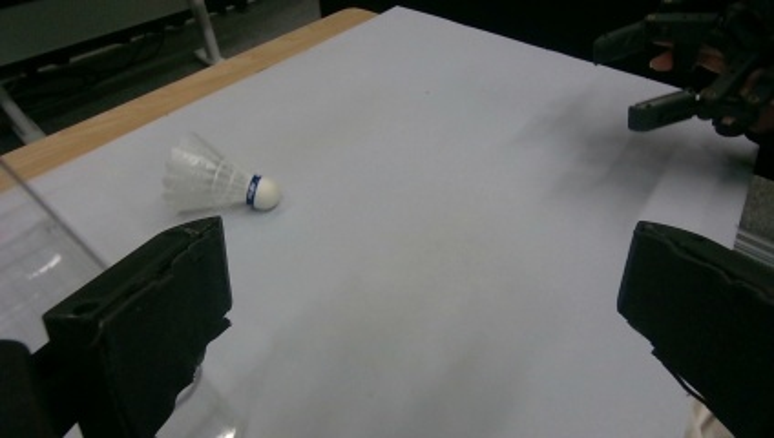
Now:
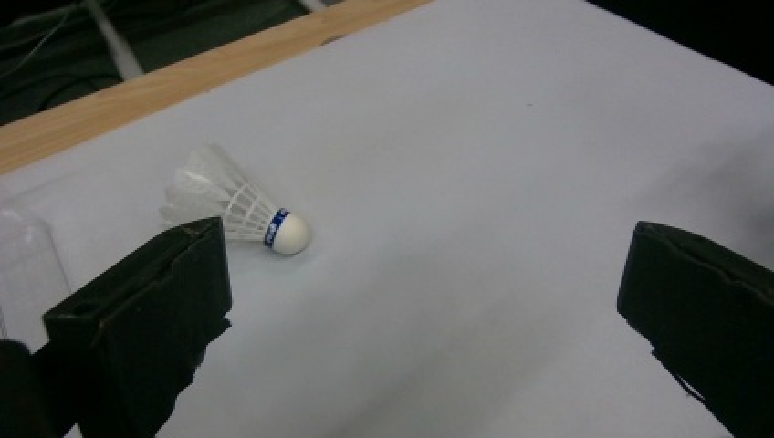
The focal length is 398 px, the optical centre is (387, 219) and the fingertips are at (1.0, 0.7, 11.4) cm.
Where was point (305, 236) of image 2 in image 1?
[277, 195]
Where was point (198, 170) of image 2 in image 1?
[188, 148]
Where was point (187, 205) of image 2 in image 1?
[183, 174]
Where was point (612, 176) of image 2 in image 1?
[495, 129]
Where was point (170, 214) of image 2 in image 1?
[171, 183]
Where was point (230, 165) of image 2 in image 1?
[210, 148]
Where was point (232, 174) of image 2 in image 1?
[214, 151]
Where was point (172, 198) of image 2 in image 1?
[171, 169]
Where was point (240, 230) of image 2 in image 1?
[226, 192]
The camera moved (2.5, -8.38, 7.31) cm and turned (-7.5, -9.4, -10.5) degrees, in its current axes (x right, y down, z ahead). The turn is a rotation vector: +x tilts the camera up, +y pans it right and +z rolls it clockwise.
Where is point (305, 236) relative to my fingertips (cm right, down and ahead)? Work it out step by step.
Same point in image 1: (277, 195)
Lens distortion: small
Corrected for the turn = (277, 195) rotated by (7.5, 9.4, 10.5) degrees = (354, 130)
Shift in y = 130 - 236 = -106 px
Pixels from centre = 130 - 219 = -89 px
Depth = (focal length · move down - pixels from centre · move ahead) / shift = (398 · (-8.38) - (-89) · 7.31) / (-106) = (-3335.24 - (-650.59)) / (-106) = -2684.65 / (-106) = 25.3 cm
Right of the camera = (x - centre x) · depth / focal length = (305 - 387) · 25.3 / 398 = -5.2 cm
Down from the camera = (y - centre y) · depth / focal length = (236 - 219) · 25.3 / 398 = 1.1 cm
Offset = (right, down, depth) - fingertips = (-5.2, 1.1, 25.3) - (1.0, 0.7, 11.4) = (-6.2, 0.4, 13.9) cm
If I closed now, would that point be between the fingertips? no
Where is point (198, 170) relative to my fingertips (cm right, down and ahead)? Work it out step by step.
Same point in image 1: (188, 148)
Lens distortion: small
Corrected for the turn = (188, 148) rotated by (7.5, 9.4, 10.5) degrees = (278, 70)
Shift in y = 70 - 170 = -100 px
Pixels from centre = 70 - 219 = -149 px
Depth = (focal length · move down - pixels from centre · move ahead) / shift = (398 · (-8.38) - (-149) · 7.31) / (-100) = (-3335.24 - (-1089.19)) / (-100) = -2246.05 / (-100) = 22.5 cm
Right of the camera = (x - centre x) · depth / focal length = (198 - 387) · 22.5 / 398 = -10.7 cm
Down from the camera = (y - centre y) · depth / focal length = (170 - 219) · 22.5 / 398 = -2.8 cm
Offset = (right, down, depth) - fingertips = (-10.7, -2.8, 22.5) - (1.0, 0.7, 11.4) = (-11.7, -3.5, 11.1) cm
If I closed now, would that point be between the fingertips? no
